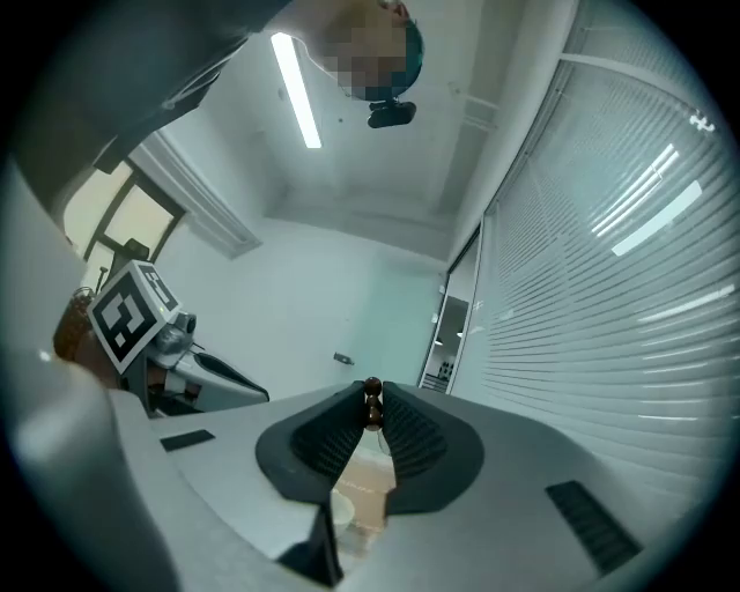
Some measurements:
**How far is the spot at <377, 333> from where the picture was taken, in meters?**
1.831

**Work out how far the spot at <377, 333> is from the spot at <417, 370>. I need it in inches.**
22.3

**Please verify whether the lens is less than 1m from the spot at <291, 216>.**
No

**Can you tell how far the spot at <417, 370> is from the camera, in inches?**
65.2

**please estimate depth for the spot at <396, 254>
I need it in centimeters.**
213.5

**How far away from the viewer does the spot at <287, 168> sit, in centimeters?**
247.4

